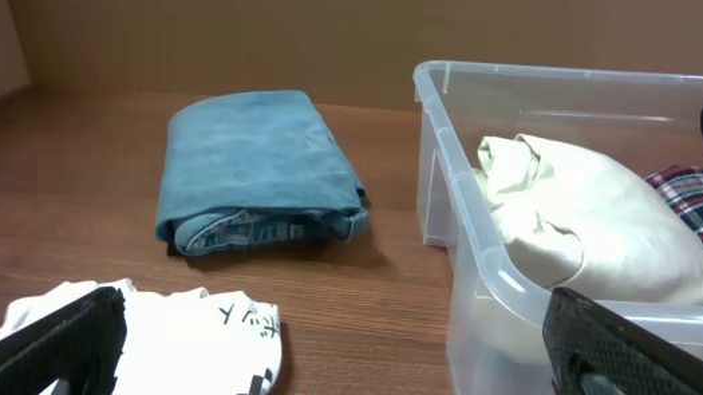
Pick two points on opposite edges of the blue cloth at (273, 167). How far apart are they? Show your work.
Actual size ~ 16.4 cm
Endpoints: (162, 180), (346, 160)
Size in the image = sqrt((346 - 162)**2 + (180 - 160)**2) = 185 px
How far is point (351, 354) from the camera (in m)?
0.28
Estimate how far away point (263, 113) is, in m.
0.47
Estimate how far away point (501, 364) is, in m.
0.19
